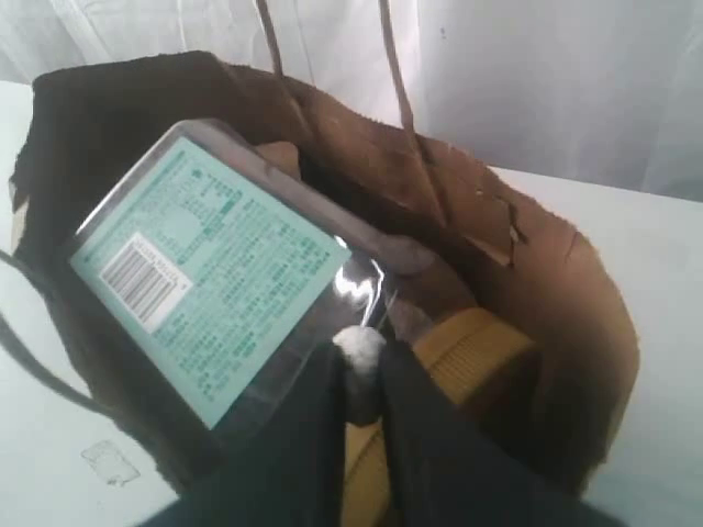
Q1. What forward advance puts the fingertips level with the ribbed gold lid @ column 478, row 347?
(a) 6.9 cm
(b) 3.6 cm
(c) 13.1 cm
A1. b

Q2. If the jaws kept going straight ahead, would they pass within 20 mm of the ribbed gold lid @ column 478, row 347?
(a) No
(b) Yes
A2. a

